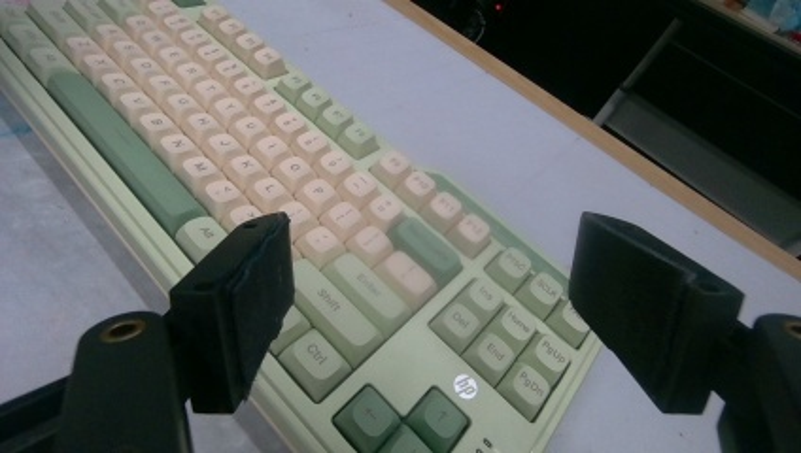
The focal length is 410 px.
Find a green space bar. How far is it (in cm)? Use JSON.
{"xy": [157, 187], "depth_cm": 18.0}
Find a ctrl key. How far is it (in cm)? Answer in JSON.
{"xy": [310, 359], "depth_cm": 15.1}
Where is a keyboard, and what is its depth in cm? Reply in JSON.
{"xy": [435, 346], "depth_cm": 17.5}
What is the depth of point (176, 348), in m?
0.07
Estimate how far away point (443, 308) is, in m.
0.19
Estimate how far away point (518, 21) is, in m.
1.71
